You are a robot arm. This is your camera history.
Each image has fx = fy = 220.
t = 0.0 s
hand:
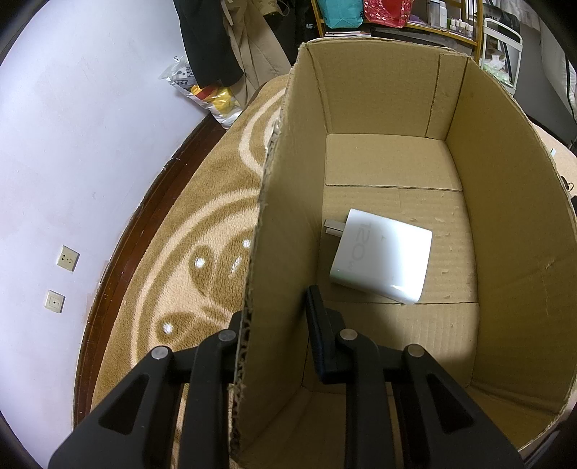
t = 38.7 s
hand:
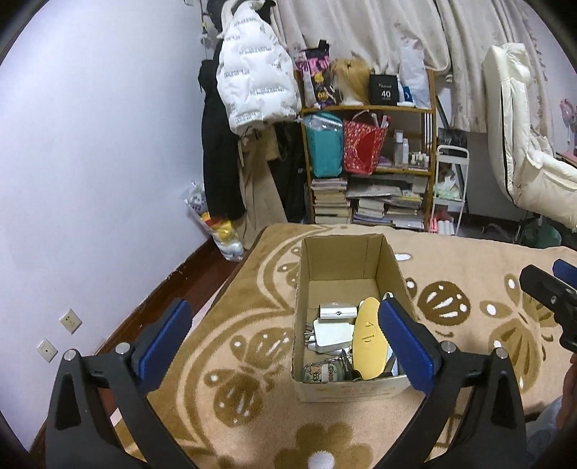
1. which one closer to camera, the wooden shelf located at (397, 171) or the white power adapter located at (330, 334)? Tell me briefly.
The white power adapter is the nearer one.
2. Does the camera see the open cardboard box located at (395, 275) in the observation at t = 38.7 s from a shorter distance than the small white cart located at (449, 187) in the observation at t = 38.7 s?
yep
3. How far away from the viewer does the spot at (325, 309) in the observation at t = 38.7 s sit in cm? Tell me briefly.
Estimated at 27.6 centimeters.
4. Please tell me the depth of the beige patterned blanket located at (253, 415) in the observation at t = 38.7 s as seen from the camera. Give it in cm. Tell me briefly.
It's roughly 23.2 centimeters from the lens.
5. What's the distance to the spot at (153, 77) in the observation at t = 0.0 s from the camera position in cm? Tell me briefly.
It's 64.3 centimeters away.
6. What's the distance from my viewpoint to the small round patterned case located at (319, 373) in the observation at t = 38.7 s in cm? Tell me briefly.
The depth is 25.0 centimeters.
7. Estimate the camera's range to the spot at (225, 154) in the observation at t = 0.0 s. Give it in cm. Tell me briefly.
That's 28.5 centimeters.
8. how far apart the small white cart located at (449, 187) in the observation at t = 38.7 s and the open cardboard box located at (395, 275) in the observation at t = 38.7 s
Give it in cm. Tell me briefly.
About 99.9 centimeters, straight-line.
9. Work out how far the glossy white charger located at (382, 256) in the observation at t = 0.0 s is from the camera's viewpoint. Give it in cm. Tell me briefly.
That's 13.1 centimeters.
